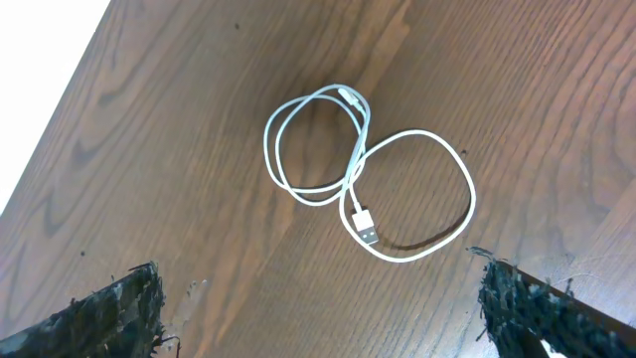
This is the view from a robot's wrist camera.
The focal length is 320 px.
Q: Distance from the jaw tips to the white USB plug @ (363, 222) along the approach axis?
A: About 0.148 m.
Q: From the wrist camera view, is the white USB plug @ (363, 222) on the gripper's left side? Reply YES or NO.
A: NO
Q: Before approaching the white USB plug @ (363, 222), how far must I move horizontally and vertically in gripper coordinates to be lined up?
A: Right by 0.037 m, down by 0.068 m.
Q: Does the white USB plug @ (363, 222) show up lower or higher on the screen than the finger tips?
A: Higher.
